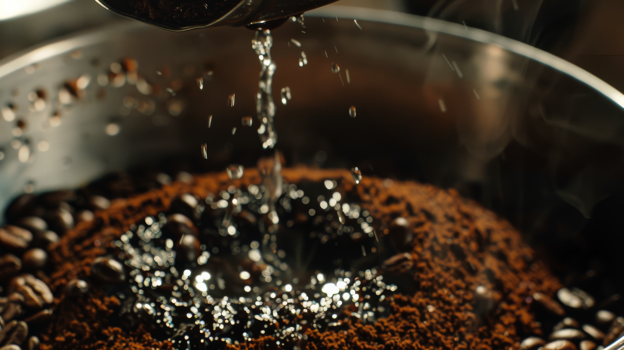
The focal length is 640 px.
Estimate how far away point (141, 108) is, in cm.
18.6
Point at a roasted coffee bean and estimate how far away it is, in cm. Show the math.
Position in the image: (31, 290)
Endpoints: (11, 279), (51, 302)
Apparent size = √((51 − 11)² + (302 − 279)²) = 46 px
Actual size ≈ 1.1 cm
Distance = focal length × actual size ÷ apparent size = 640 × 1.1 ÷ 46 = 15.3 cm
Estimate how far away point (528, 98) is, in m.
0.164
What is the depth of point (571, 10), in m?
0.172
